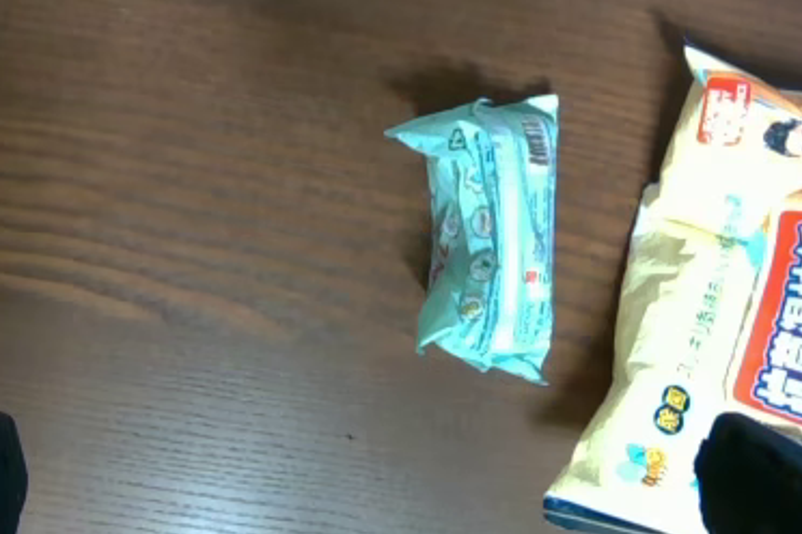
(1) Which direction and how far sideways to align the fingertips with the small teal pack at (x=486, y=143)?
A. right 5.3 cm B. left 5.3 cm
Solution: A.
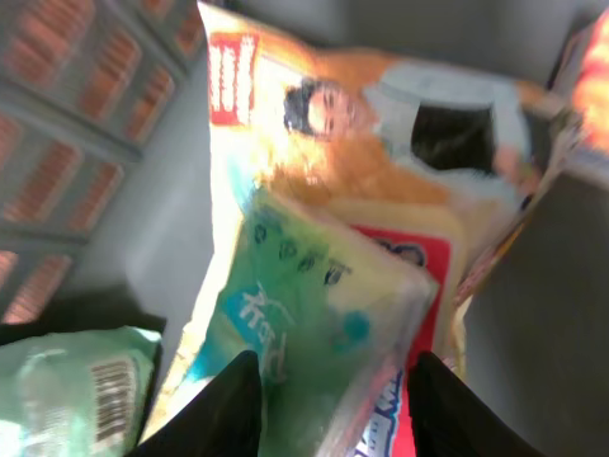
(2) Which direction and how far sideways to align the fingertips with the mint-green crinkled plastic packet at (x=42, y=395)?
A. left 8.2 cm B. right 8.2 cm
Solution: A.
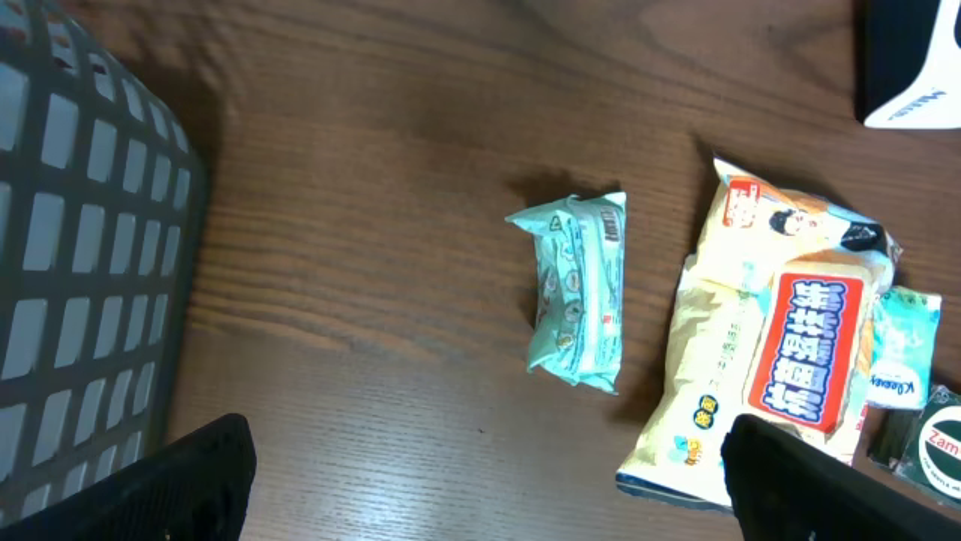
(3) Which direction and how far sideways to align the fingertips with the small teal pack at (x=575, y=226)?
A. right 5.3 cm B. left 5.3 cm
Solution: A.
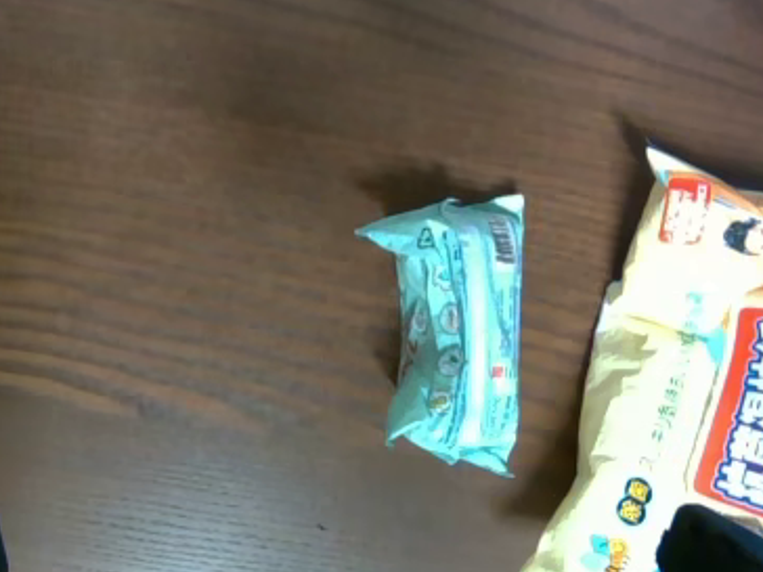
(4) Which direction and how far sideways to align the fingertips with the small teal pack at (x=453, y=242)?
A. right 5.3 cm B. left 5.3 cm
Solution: A.
